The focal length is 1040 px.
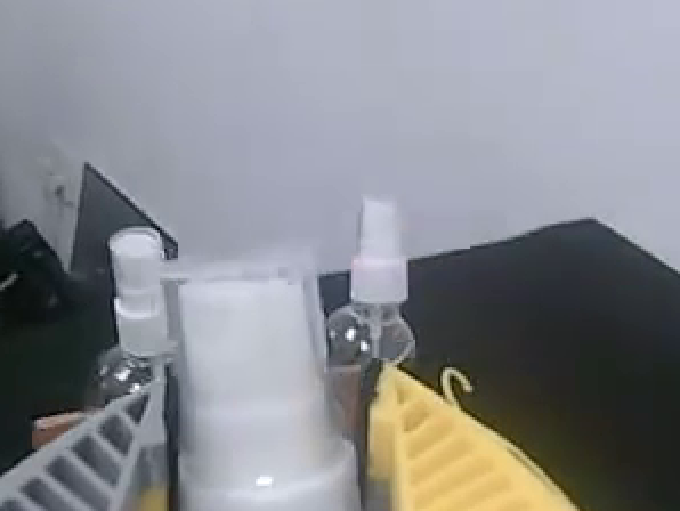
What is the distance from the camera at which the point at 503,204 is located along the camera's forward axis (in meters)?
0.901

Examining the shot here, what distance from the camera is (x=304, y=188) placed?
113.0 cm

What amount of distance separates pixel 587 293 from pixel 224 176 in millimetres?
629

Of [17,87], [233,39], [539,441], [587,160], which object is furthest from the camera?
[17,87]

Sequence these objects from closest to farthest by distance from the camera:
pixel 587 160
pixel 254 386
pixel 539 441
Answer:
pixel 254 386
pixel 539 441
pixel 587 160

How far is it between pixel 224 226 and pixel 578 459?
0.788 m

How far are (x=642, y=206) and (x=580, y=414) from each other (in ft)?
0.829

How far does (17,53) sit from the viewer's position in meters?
1.681

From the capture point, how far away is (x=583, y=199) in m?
0.834

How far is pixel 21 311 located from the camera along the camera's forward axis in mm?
1674

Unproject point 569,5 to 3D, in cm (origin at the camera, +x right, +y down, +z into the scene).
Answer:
(17.8, -19.5, 81.2)

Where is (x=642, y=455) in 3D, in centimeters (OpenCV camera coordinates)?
(16.2, 10.7, 56.8)

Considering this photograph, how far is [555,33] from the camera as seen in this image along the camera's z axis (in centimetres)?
82.7

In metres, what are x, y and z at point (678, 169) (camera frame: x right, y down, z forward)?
(0.245, -0.062, 0.761)

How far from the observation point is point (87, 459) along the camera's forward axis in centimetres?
11.2

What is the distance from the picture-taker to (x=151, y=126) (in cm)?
138.2

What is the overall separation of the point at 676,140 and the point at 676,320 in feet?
0.446

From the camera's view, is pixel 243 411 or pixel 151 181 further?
pixel 151 181

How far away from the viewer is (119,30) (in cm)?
140.4

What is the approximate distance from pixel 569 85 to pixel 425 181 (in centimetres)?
19.2

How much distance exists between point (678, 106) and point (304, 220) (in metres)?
0.484

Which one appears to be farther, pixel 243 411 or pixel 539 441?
pixel 539 441

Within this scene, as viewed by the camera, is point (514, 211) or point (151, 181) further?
point (151, 181)
